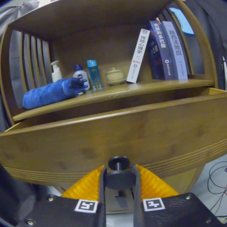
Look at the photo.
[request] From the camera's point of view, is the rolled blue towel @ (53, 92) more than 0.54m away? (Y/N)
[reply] N
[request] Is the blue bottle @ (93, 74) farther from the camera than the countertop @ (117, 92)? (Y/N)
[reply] Y
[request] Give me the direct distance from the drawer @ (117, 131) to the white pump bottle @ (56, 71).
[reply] Around 0.47m.
